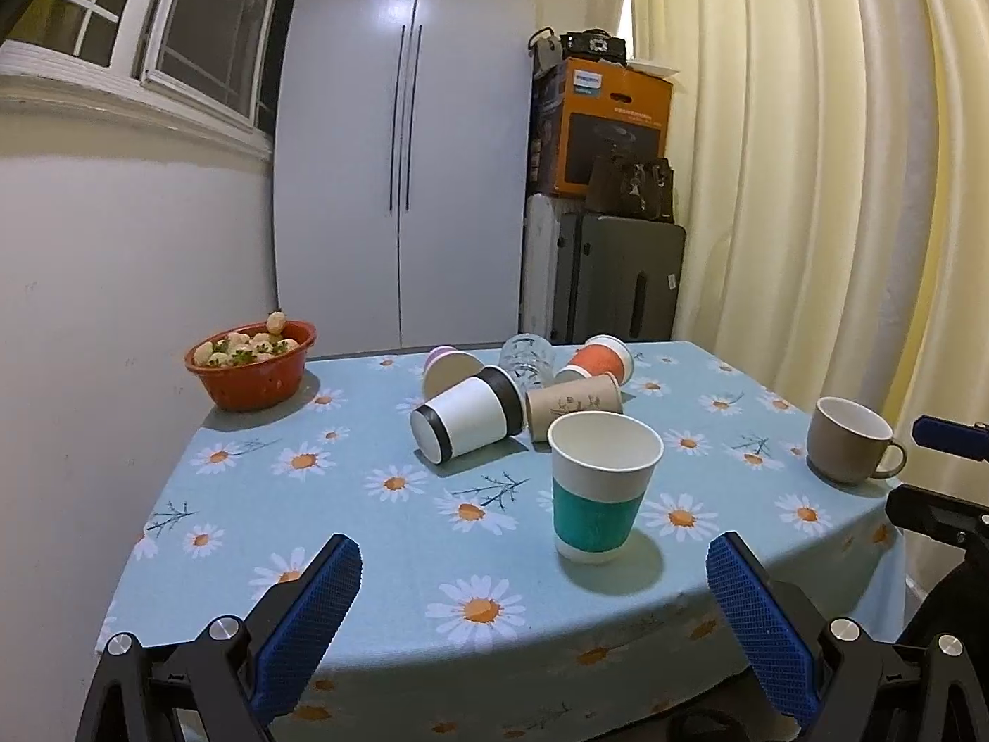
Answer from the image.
> To bring the beige mug to the middle of the view, should the viewport pan right or left?
right
> Were the photo reflected across its vertical midline, where would the beige mug end up, left or right?
left
> Name the side of the teal-banded paper cup @ column 601, row 485 where the pink-rimmed cup @ column 444, row 366 is, left or right.
left
> A horizontal line sweeps down the photo from the top edge. Which of the pink-rimmed cup @ column 444, row 366 or the teal-banded paper cup @ column 601, row 485 does it touch first?
the pink-rimmed cup
> If your eyes travel down the frame, which of the teal-banded paper cup @ column 601, row 485 or the pink-rimmed cup @ column 444, row 366 is the final one they meet?
the teal-banded paper cup
